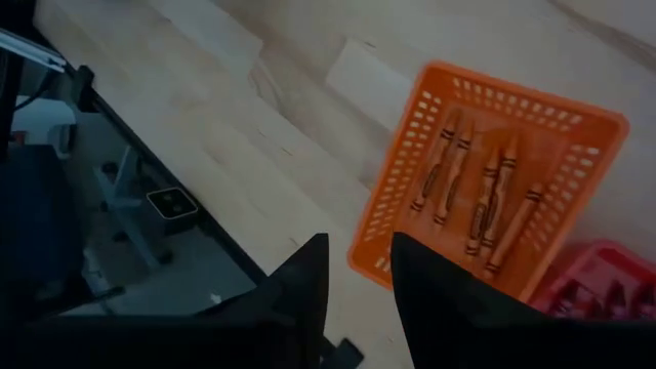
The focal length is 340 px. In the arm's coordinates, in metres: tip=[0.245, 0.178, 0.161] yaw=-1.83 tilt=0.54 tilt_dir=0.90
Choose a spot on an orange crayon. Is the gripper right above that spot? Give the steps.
Orange crayon: at (447, 196)
Spot straight below the gripper: (450, 181)
Error right in the picture ≈ -0.001 m
Error up in the picture ≈ -0.012 m
Picture right, in the arm's axes = (cos(yaw), sin(yaw)) = (cos(-1.83), sin(-1.83)) = (-0.256, -0.967)
Picture up, in the arm's axes = (-sin(yaw), cos(yaw)) = (0.967, -0.256)
Move = error right × picture right + error up × picture up = -0.001 × (-0.256, -0.967) + (-0.012) × (0.967, -0.256) = (-0.011, 0.004) m
New position = tip + move = (0.245, 0.178) + (-0.011, 0.004) = (0.234, 0.182) m
Distance to move = √((-0.011)² + 0.004²) = 0.012 m
Lined up (within 0.02 m)? 0.012 < 0.02, so yes
